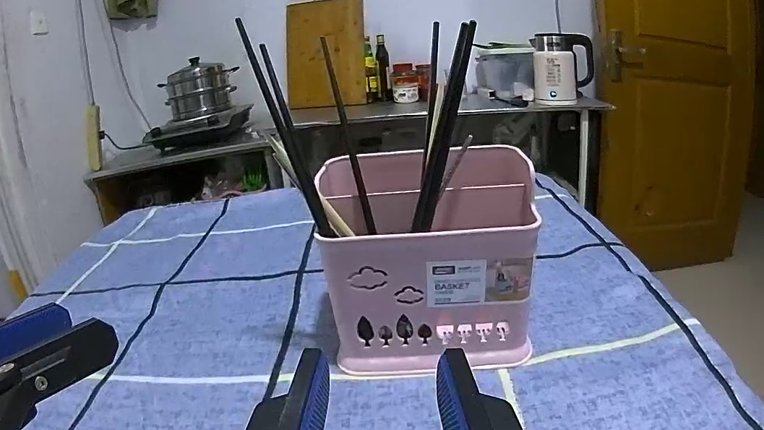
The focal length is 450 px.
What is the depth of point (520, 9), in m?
1.56
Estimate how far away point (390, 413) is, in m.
0.28
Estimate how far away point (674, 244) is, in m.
1.62
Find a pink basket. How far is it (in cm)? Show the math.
Location: (408, 296)
Opposite edges: (323, 266), (534, 253)
Apparent span = sqrt((534 - 323)^2 + (266 - 253)^2) = 211 px
True span ≈ 13.7 cm
Depth = focal length * true span / apparent span = 450 * 13.7 / 211 = 29.2 cm
